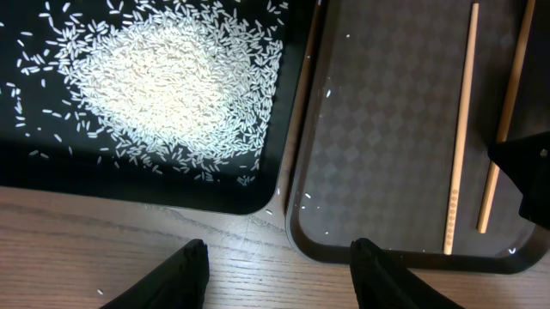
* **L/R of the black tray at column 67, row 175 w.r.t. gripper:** left
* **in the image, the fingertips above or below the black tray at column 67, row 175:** below
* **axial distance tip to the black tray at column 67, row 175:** 0.11 meters
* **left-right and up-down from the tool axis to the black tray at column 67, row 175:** 0.16 meters left and 0.03 meters down
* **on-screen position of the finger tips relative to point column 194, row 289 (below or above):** above
